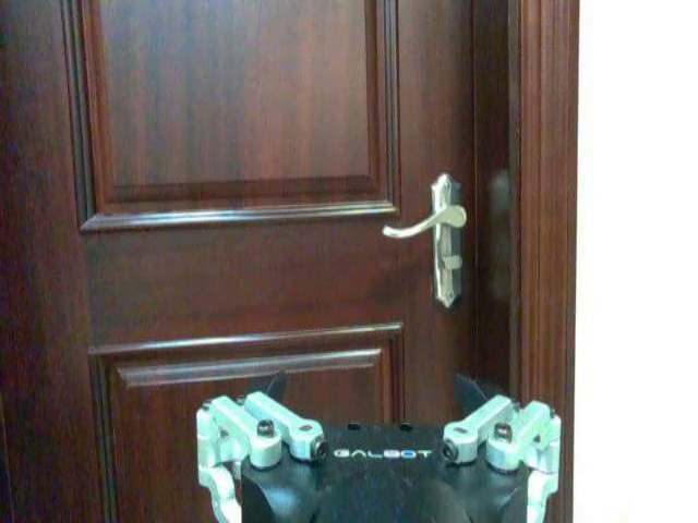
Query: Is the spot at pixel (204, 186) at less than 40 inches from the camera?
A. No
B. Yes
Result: B
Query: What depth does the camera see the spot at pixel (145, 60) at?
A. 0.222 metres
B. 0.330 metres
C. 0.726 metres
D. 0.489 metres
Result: D
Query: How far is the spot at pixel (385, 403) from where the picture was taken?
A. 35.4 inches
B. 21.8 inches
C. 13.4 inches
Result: B
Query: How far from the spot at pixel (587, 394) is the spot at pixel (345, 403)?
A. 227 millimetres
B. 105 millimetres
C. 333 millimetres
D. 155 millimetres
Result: C
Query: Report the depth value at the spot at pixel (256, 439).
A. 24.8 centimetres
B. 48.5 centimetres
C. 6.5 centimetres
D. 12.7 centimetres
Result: D
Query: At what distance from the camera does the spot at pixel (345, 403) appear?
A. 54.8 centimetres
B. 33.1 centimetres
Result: A
